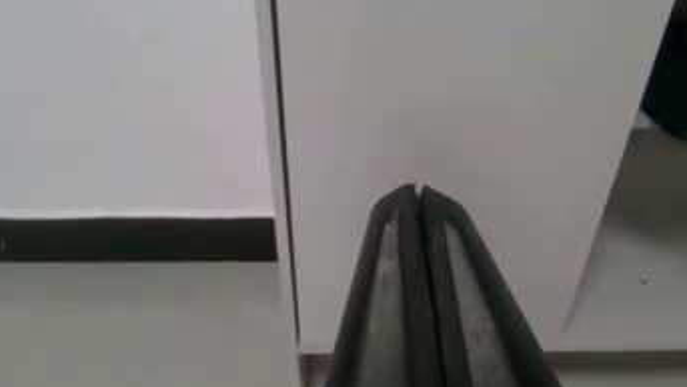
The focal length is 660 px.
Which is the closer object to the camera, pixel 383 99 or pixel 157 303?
pixel 383 99

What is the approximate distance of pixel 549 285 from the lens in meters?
0.55

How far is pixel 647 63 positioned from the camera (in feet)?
1.38

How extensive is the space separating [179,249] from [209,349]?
0.501ft

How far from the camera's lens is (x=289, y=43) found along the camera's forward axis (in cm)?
40.2

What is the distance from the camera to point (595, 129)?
1.481 feet

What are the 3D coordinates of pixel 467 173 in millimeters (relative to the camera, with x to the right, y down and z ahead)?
(88, -14, 470)

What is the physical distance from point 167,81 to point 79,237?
0.850ft

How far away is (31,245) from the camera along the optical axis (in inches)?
33.67

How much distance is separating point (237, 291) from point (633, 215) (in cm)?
48.7

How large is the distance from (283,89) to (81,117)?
1.391 ft

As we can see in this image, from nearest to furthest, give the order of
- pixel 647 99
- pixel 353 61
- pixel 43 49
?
pixel 353 61, pixel 647 99, pixel 43 49

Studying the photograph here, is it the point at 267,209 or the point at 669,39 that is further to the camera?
the point at 267,209

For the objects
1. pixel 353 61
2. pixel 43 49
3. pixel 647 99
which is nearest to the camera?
pixel 353 61

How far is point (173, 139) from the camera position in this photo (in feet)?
2.53

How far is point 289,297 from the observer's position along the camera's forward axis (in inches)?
21.02

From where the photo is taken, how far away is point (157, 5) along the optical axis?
677 mm

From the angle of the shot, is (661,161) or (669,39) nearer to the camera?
(669,39)

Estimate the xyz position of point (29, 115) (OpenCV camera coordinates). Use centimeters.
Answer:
(-35.3, -8.7, 75.5)

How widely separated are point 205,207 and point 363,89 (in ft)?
1.49

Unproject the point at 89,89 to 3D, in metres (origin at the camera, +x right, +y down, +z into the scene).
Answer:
(-0.278, -0.113, 0.735)

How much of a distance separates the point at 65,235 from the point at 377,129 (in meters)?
0.56

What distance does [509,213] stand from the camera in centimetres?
49.5
